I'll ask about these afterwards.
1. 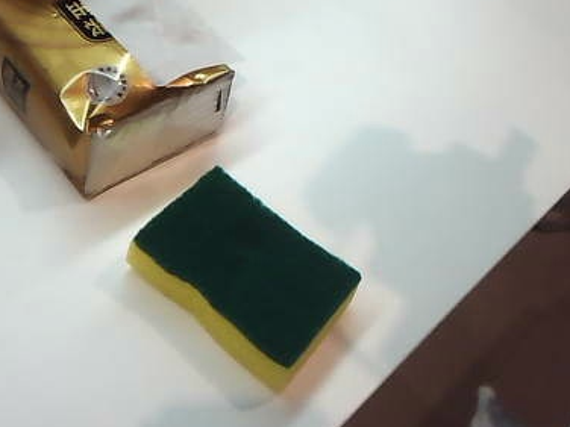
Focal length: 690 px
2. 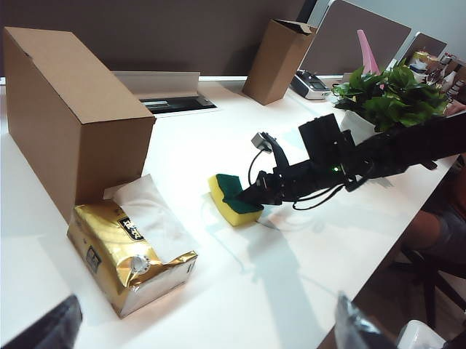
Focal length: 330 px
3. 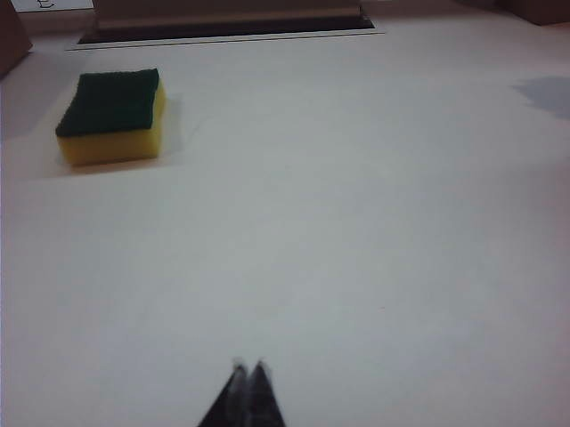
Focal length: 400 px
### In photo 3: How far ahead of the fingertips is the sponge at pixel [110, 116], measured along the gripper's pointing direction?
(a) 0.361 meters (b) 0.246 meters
(b) 0.246 meters

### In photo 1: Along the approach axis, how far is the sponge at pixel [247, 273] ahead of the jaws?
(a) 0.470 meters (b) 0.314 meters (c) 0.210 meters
(c) 0.210 meters

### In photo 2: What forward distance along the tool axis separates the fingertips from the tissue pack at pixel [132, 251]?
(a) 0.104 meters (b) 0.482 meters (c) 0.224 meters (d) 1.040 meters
(c) 0.224 meters

